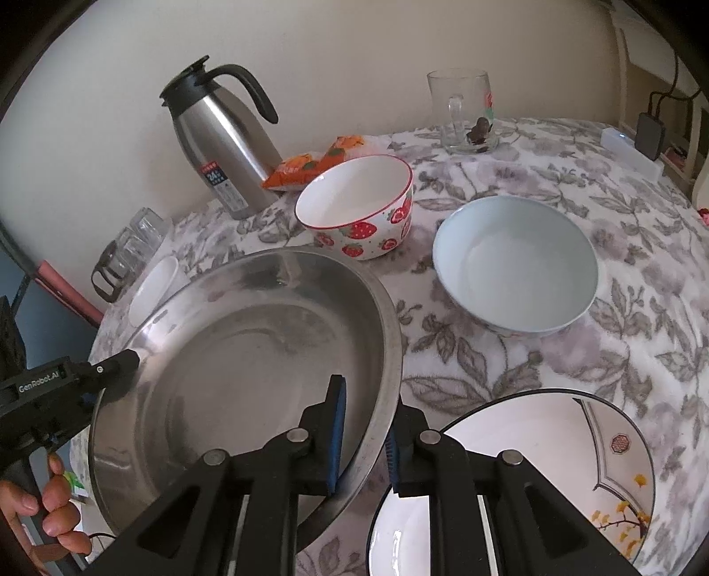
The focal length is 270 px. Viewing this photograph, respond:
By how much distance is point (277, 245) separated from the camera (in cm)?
31.9

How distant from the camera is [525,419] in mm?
128

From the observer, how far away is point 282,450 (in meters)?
0.071

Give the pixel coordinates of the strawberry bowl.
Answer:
(359, 213)

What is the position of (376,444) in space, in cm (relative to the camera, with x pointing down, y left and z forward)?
(4.7, -0.6, 8.9)

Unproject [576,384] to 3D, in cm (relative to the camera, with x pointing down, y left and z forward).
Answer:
(4.9, -14.6, 13.6)

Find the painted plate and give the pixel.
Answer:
[576,465]

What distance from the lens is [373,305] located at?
13.4cm

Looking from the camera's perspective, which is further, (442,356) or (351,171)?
(351,171)

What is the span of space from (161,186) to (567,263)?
78.0cm

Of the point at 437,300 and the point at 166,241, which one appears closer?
the point at 437,300

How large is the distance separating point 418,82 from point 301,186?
11.03 inches

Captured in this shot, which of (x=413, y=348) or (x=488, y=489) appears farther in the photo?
(x=413, y=348)

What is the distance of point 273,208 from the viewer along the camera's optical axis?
37.8 centimetres

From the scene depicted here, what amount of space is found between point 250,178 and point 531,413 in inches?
16.75

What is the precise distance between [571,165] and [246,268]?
1.289ft

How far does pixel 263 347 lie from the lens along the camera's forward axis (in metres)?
0.182

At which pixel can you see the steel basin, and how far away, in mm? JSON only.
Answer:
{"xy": [248, 355], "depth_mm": 183}

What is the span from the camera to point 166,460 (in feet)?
0.452

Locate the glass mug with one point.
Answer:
[465,111]

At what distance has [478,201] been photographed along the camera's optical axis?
0.177m

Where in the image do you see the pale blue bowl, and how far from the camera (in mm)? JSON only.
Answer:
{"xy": [516, 266], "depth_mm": 179}
